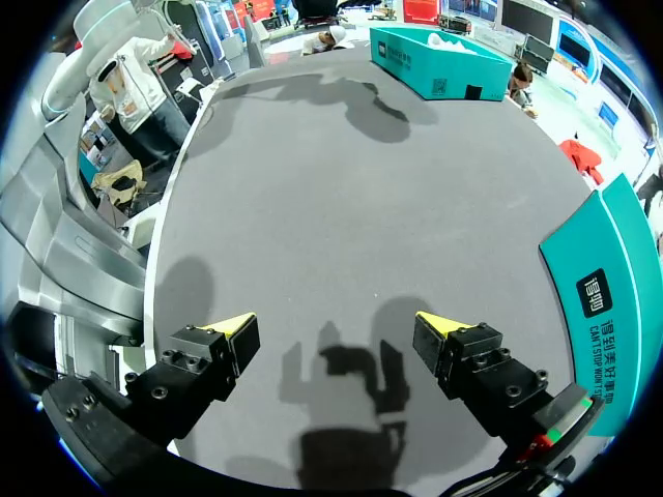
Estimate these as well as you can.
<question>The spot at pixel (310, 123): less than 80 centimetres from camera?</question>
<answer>Yes</answer>
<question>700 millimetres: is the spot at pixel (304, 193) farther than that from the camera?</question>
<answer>No</answer>
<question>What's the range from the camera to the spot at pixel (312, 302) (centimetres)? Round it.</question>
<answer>24 centimetres</answer>
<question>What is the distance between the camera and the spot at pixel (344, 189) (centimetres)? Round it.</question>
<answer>31 centimetres</answer>
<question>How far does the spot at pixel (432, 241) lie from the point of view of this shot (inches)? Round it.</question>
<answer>10 inches</answer>
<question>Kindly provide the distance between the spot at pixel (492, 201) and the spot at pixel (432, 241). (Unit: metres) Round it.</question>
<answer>0.13 metres</answer>
